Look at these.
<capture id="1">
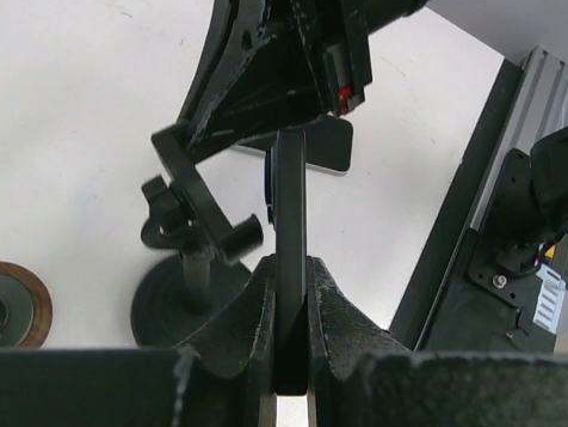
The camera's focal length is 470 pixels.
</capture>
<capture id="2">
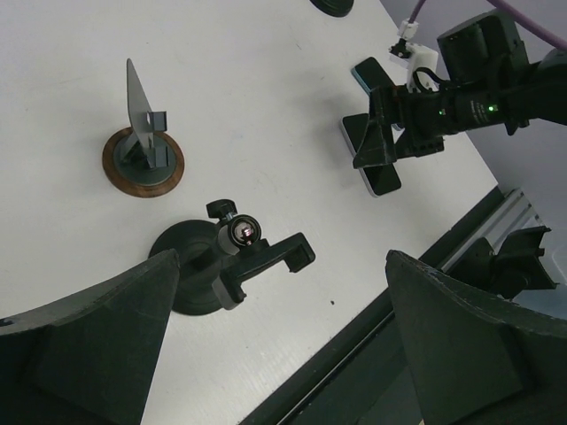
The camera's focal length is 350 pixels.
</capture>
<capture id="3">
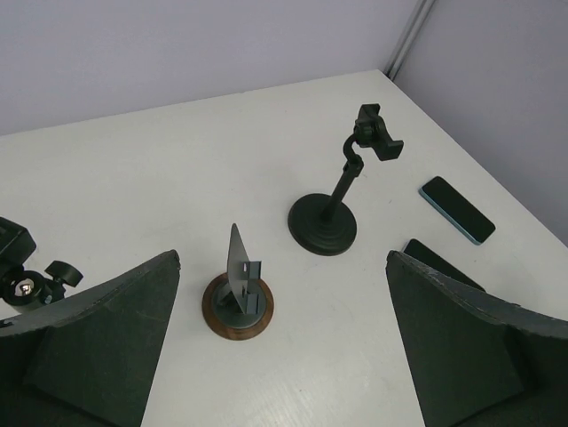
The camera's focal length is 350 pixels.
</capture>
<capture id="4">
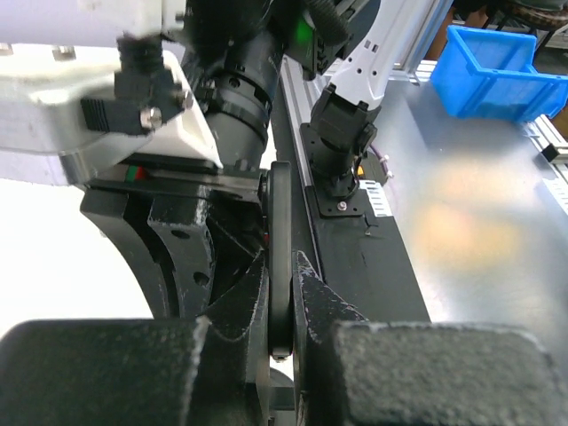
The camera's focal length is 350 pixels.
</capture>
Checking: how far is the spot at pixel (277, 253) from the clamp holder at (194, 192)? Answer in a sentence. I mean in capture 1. It comes to 4.8 inches.
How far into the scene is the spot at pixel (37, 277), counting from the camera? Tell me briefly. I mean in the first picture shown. About 15.5 inches.
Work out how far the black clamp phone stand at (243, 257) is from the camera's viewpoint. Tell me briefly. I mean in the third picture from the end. Around 9.7 inches.
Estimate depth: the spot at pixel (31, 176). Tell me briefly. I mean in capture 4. Around 3.7 inches.
